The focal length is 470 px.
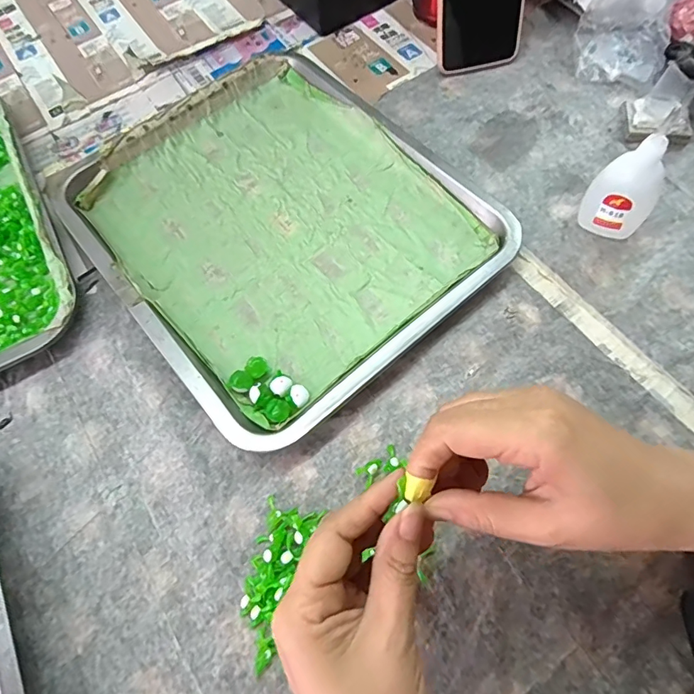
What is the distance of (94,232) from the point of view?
1.214ft

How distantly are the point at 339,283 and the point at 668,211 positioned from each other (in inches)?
10.47

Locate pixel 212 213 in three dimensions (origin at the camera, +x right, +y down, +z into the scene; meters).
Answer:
(-0.113, -0.112, 0.393)

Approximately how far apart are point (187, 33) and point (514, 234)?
0.407 meters

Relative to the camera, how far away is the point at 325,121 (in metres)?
0.424

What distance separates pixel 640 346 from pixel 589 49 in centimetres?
29.3

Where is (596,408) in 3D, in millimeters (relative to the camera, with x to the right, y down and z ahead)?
(165, 41, 308)

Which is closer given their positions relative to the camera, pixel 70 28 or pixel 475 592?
pixel 475 592

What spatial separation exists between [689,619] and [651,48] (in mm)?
445

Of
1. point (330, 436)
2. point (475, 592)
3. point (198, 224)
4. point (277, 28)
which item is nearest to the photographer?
point (475, 592)

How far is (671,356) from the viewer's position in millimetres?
319

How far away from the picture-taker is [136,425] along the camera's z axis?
0.321 m

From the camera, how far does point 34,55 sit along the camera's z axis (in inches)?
19.18

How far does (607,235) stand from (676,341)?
9.2 cm

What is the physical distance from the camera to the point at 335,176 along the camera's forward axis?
0.400 metres

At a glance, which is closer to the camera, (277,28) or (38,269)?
(38,269)

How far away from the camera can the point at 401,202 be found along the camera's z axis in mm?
384

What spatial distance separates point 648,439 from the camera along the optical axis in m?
0.298

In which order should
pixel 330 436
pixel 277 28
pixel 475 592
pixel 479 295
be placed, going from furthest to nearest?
1. pixel 277 28
2. pixel 479 295
3. pixel 330 436
4. pixel 475 592

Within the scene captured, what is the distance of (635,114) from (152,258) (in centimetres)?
41.9

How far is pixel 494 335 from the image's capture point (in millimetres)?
333

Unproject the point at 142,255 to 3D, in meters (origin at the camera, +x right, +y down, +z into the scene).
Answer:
(-0.164, -0.073, 0.375)
